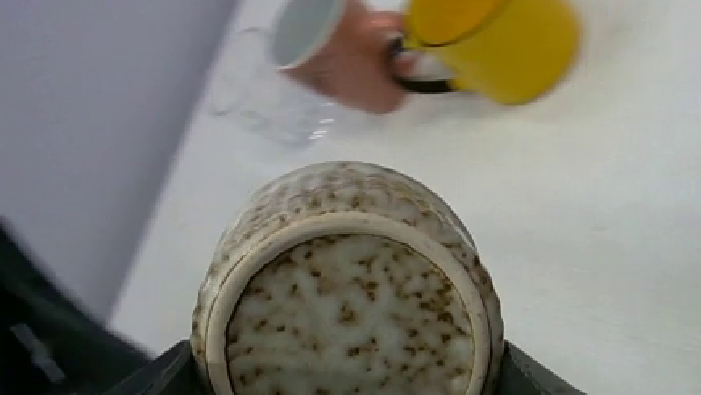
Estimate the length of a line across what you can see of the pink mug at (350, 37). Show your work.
Actual span ≈ 7.2 cm
Opposite edges: (321, 94), (367, 5)
Span in pixels = √((367 − 321)² + (94 − 5)²) = 100 px
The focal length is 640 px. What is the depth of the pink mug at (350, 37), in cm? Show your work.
Distance = focal length × actual span / span in pixels = 640 × 7.2 / 100 = 46.1 cm
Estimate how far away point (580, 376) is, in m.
0.349
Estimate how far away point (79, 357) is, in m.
0.279
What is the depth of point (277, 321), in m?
0.127
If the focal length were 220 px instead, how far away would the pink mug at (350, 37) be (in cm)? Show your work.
Distance = focal length × actual span / span in pixels = 220 × 7.2 / 100 = 15.8 cm
